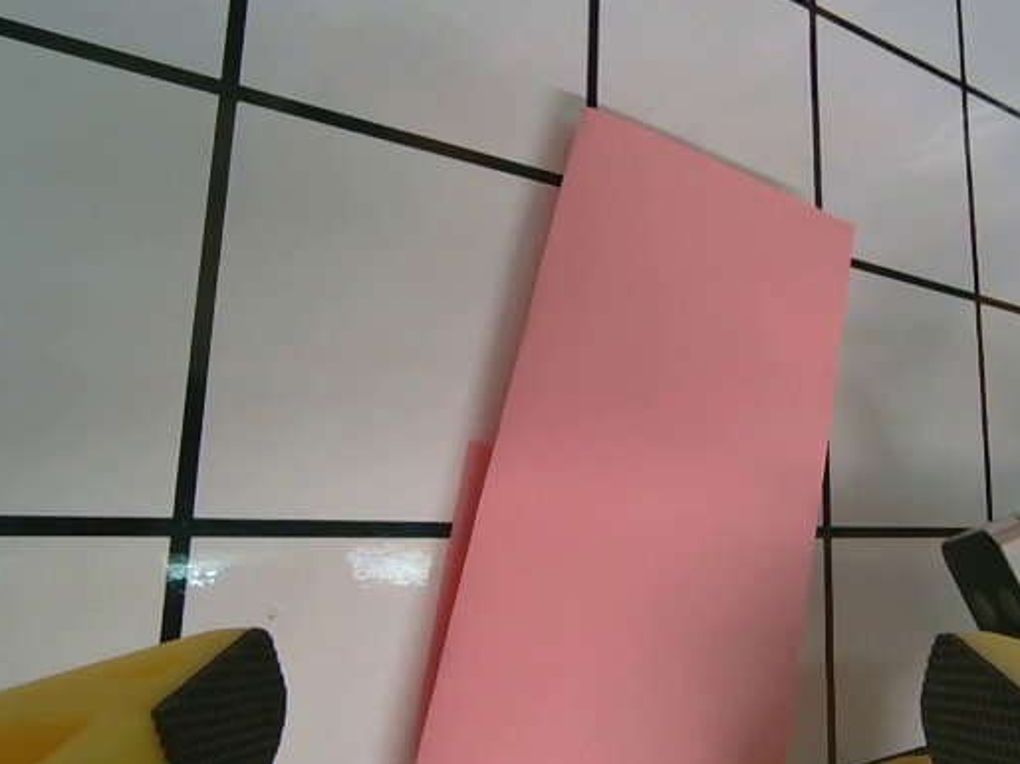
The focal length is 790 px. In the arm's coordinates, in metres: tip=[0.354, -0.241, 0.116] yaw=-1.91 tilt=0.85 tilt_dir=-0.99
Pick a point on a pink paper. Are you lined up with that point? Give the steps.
Pink paper: at (616, 693)
Spot straight below the gripper: (337, 597)
Gap right in the image ≈ 0.078 m
Gap up in the image ≈ -0.030 m
Image right, in the arm's axes = (cos(yaw), sin(yaw)) = (cos(-1.91), sin(-1.91)) = (-0.333, -0.943)
Image up, in the arm's axes = (-sin(yaw), cos(yaw)) = (0.943, -0.333)
Move = gap right × image right + gap up × image up = 0.078 × (-0.333, -0.943) + (-0.030) × (0.943, -0.333) = (-0.054, -0.064) m
New position = tip + move = (0.354, -0.241) + (-0.054, -0.064) = (0.300, -0.305) m
Distance to move = √((-0.054)² + (-0.064)²) = 0.084 m
Lined up (within 0.02 m)? 0.084 ≥ 0.02, so no
